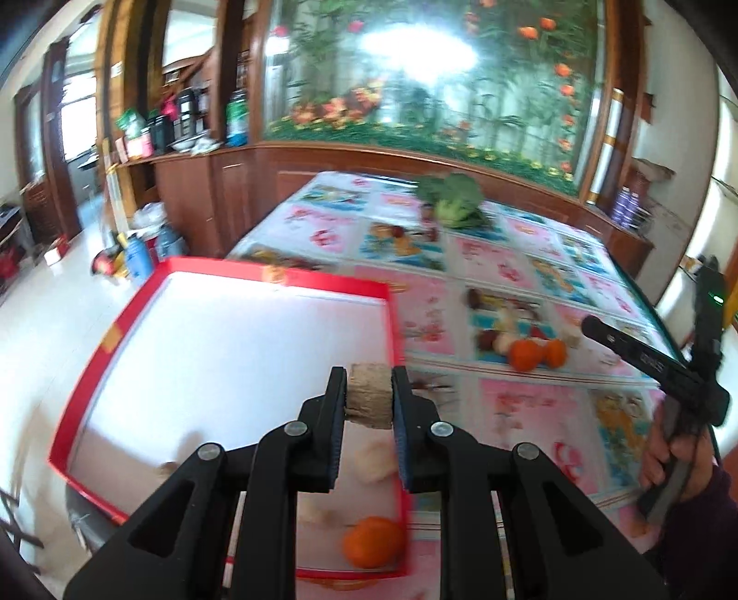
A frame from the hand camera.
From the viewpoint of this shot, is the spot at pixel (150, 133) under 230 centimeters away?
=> Yes
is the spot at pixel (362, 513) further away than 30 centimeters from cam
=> No
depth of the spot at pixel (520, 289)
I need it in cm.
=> Somewhere near 36.9 centimeters.
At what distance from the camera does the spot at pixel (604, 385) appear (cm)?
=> 24.1 centimeters, roughly.
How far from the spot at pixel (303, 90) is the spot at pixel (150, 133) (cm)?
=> Estimated: 87.9 centimeters.
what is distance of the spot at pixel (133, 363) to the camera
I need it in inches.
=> It's roughly 7.4 inches from the lens.
